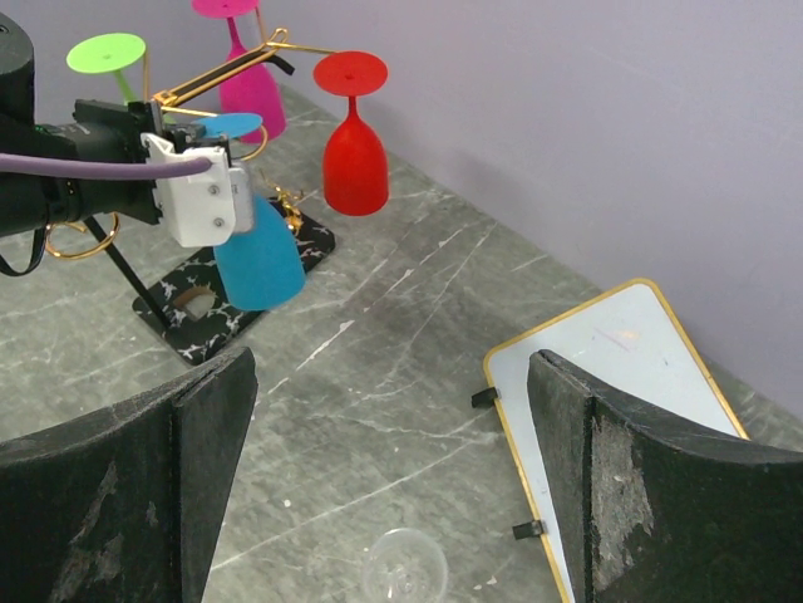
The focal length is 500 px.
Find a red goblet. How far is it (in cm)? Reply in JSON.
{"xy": [355, 160], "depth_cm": 55.2}
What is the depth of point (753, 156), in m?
0.442
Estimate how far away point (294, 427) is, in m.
0.577
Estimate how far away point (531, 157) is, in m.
0.634
